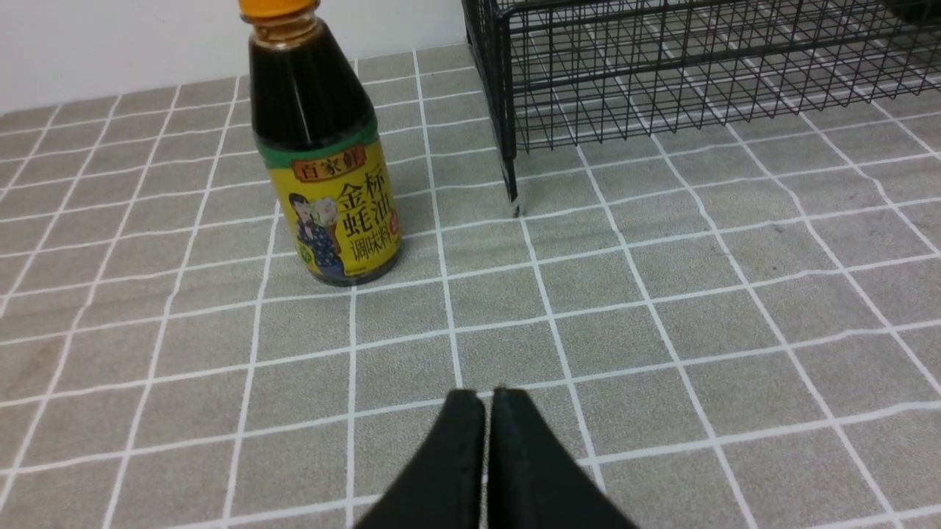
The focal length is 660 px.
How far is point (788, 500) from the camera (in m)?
0.239
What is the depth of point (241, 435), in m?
0.281
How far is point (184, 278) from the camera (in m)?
0.363
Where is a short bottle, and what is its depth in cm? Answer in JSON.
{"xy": [315, 126], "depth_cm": 28.3}
